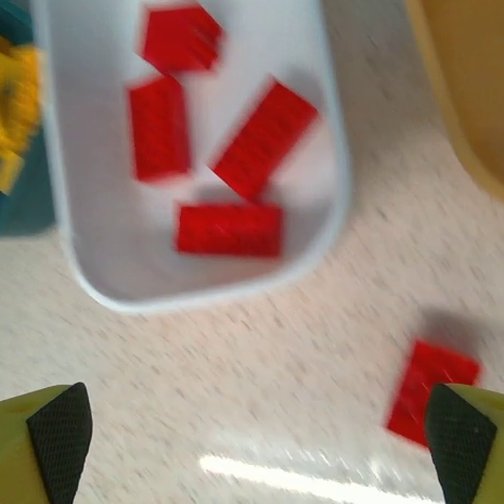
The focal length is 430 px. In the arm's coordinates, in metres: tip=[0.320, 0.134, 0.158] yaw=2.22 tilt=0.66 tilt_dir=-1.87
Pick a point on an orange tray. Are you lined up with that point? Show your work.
Orange tray: pixel (499, 103)
Going straight down, the gripper lands at: (371, 326)
Gap right in the image ≈ 0.066 m
Gap up in the image ≈ 0.112 m
Image right, in the arm's axes = (cos(yaw), sin(yaw)) = (cos(2.22), sin(2.22)) = (-0.605, 0.797)
Image up, in the arm's axes = (-sin(yaw), cos(yaw)) = (-0.797, -0.605)
Move = gap right × image right + gap up × image up = 0.066 × (-0.605, 0.797) + 0.112 × (-0.797, -0.605) = (-0.129, -0.015) m
Target = tip + move = (0.320, 0.134) + (-0.129, -0.015) = (0.191, 0.119) m
Length of the move = √((-0.129)² + (-0.015)²) = 0.130 m
Lined up (within 0.02 m)? 0.130 ≥ 0.02, so no
